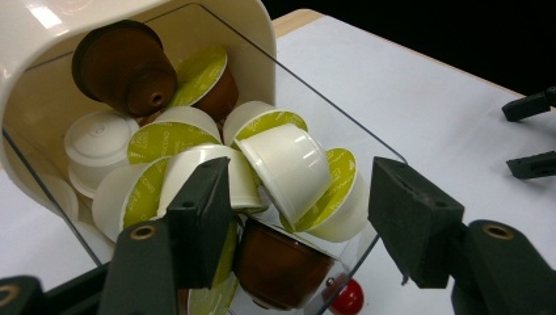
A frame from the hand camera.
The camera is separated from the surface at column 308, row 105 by 156 mm.
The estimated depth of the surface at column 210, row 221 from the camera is 75 mm.
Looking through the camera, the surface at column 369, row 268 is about 245 mm away.
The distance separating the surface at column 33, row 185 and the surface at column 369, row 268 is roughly 236 mm.
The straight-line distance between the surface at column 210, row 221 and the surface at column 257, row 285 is 55 mm.
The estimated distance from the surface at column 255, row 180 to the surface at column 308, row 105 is 55 mm.
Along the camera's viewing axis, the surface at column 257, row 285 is 116 mm out.
